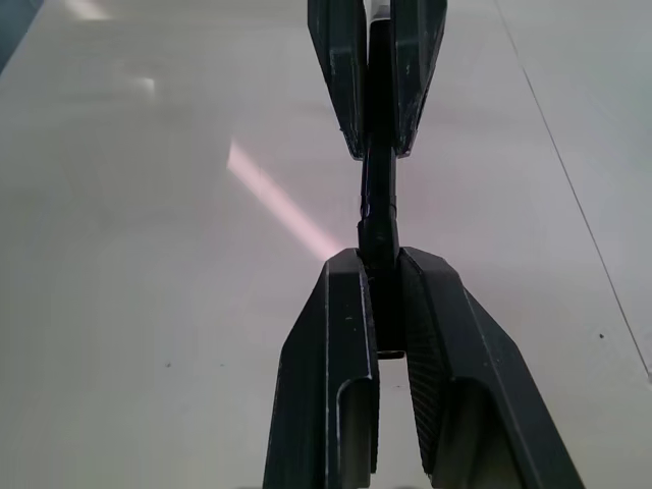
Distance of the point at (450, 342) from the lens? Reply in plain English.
Seen from the camera, the point at (450, 342) lies at a depth of 63 millimetres.
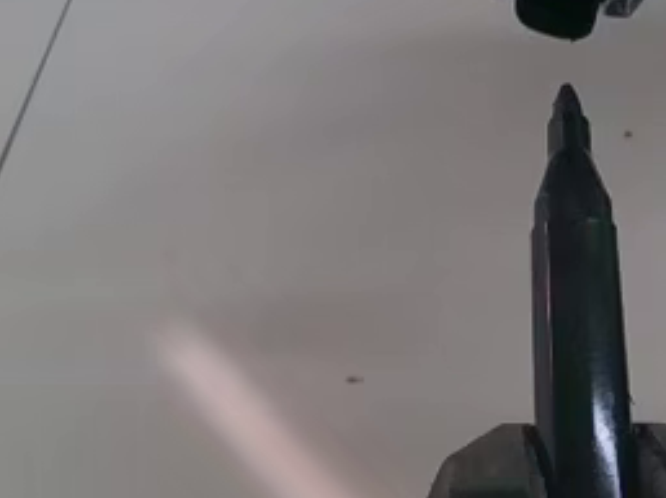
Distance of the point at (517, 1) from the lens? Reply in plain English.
Seen from the camera, the point at (517, 1) lies at a depth of 129 millimetres.
